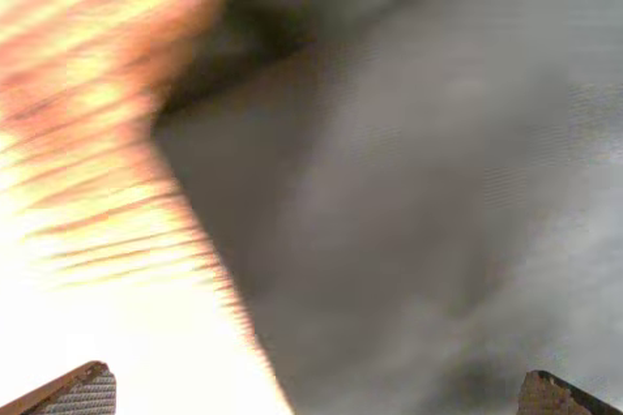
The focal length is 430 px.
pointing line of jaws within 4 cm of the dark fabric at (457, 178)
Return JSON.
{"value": false}

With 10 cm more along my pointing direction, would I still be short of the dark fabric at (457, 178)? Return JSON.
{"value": false}

